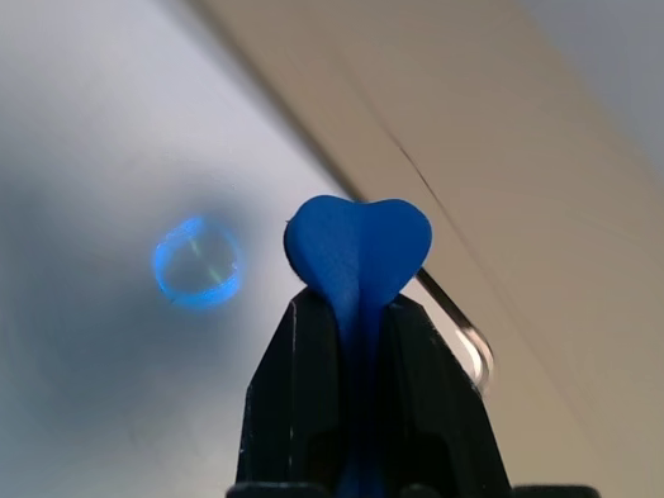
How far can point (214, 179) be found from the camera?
214 mm

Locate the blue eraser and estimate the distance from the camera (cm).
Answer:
(359, 245), 11.6 cm

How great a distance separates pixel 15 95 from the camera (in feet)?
0.683

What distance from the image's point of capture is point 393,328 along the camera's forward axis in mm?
103

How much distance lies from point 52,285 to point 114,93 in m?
0.086

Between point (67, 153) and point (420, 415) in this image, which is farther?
point (67, 153)

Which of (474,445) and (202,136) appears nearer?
(474,445)

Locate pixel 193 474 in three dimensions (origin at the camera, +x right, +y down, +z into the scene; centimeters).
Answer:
(-5.8, 9.4, 20.1)

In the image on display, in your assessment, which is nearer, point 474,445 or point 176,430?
point 474,445

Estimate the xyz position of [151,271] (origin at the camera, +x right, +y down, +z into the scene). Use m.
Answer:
(-0.076, 0.010, 0.207)

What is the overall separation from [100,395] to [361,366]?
0.466 feet

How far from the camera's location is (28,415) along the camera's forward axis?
0.196 meters

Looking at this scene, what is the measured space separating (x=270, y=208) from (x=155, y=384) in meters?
0.089

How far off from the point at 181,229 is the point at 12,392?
3.79 inches

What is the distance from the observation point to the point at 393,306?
0.111m

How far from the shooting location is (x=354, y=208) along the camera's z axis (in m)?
0.121

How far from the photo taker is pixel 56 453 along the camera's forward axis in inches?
7.70

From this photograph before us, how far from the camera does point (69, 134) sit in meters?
0.209
